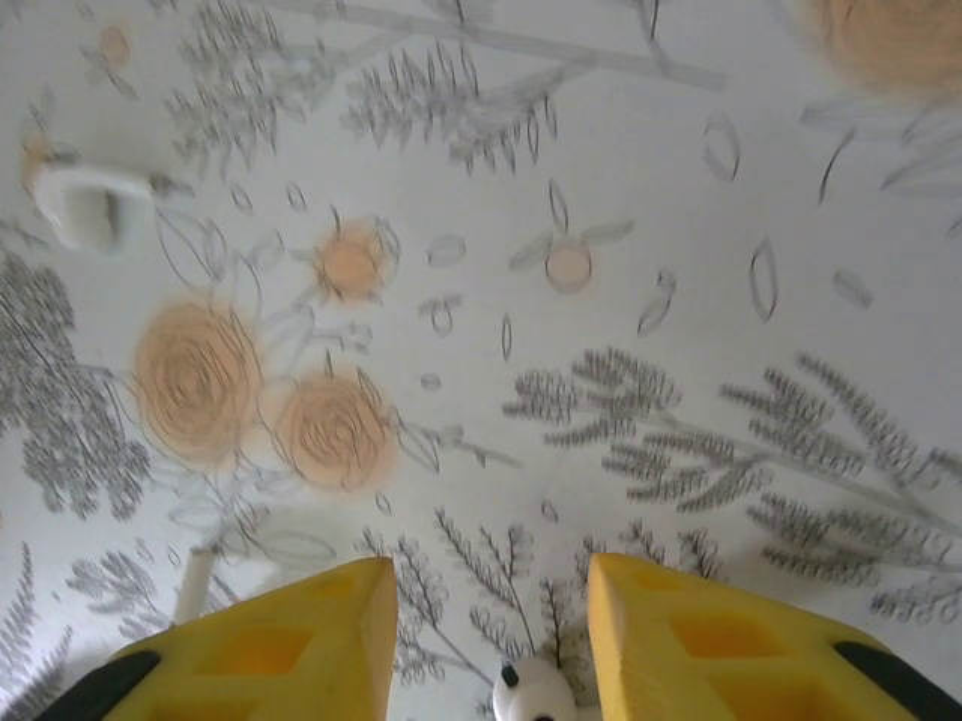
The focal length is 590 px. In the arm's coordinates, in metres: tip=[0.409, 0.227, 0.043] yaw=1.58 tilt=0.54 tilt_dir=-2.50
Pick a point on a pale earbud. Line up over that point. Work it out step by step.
Pale earbud: pixel (534, 696)
Spot straight below the gripper: (536, 533)
Error right in the picture ~ 0.000 m
Error up in the picture ~ -0.035 m
Picture right, in the arm's axes = (cos(yaw), sin(yaw)) = (cos(1.58), sin(1.58)) = (-0.009, 1.000)
Picture up, in the arm's axes = (-sin(yaw), cos(yaw)) = (-1.000, -0.009)
Move = error right * picture right + error up * picture up = 0.000 * (-0.009, 1.000) + (-0.035) * (-1.000, -0.009) = (0.035, 0.000) m
Target = tip + move = (0.409, 0.227) + (0.035, 0.000) = (0.444, 0.227) m
Length of the move = sqrt(0.035**2 + 0.000**2) = 0.035 m
Already lined up (within 0.02 m)? 0.035 >= 0.02, so no
